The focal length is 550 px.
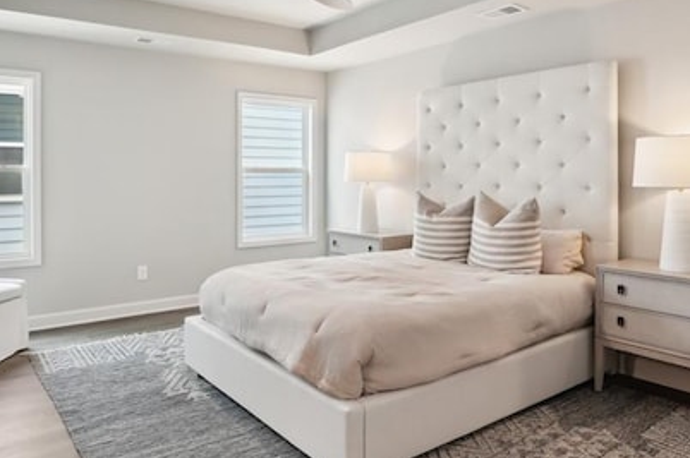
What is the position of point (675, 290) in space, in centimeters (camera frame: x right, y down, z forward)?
(165, 30, 292)

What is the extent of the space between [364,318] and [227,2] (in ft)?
9.57

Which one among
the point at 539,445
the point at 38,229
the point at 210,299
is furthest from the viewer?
the point at 38,229

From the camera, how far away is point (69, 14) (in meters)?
3.68

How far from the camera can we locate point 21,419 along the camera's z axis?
2814 millimetres

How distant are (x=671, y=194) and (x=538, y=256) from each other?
0.80 m

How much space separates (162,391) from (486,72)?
3.19m

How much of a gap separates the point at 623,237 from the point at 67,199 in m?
4.09

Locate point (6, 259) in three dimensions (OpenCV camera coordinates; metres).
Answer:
(-2.63, 0.23, 4.18)

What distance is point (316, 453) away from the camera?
234 centimetres

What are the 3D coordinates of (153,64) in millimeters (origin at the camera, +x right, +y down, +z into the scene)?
(-1701, -1463, 4706)

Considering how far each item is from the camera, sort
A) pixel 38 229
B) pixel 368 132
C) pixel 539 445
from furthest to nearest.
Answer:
pixel 368 132
pixel 38 229
pixel 539 445

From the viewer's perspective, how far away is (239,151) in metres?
5.31

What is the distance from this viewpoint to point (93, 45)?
4.38m

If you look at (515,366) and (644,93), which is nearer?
(515,366)

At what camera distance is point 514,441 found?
2.68 m

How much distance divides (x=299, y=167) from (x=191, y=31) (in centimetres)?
200

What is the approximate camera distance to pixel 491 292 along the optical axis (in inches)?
113

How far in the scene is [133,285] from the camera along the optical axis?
15.7ft

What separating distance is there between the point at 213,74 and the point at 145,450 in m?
3.54

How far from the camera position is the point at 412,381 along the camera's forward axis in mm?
2383

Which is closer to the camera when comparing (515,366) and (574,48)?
(515,366)

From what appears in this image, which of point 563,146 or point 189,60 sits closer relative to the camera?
point 563,146
